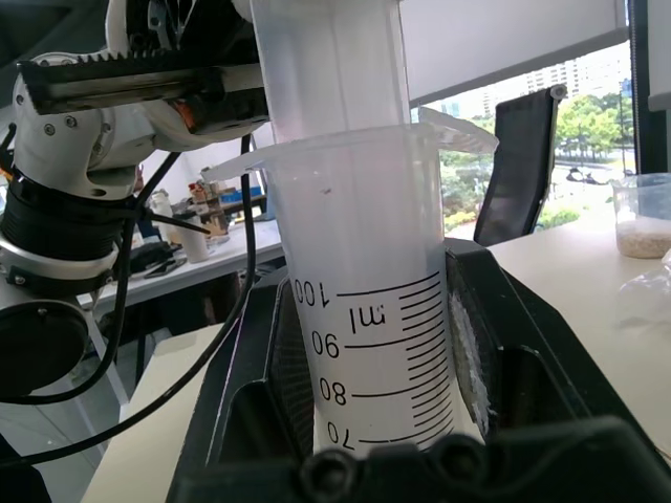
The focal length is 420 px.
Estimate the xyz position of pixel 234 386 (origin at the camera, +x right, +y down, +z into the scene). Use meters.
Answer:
(-0.014, 0.020, 0.062)

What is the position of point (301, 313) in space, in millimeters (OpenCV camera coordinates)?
(-6, 12, 82)

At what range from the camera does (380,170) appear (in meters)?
0.072

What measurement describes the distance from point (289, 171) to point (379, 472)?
5.0cm

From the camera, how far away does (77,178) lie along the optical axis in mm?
203

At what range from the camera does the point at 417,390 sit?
0.262 feet

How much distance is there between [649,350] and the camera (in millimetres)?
320

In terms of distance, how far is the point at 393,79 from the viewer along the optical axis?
0.249 ft

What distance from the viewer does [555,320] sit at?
6.4cm

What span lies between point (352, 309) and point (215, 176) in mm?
35

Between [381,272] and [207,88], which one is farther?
[207,88]

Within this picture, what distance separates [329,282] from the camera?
2.96 inches

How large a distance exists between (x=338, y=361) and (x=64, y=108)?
0.272 ft

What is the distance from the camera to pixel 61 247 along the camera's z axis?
0.722 feet

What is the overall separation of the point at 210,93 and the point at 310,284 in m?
0.069

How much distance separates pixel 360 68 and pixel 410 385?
0.194 ft

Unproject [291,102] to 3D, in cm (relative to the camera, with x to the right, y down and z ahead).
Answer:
(-0.7, -2.8, 7.8)

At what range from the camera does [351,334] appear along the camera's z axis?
0.076 metres

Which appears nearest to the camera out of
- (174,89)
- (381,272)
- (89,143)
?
(381,272)

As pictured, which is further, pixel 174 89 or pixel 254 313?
pixel 174 89

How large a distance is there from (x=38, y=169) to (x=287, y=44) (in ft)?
0.592

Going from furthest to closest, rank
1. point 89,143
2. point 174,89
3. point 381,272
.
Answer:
point 89,143 → point 174,89 → point 381,272
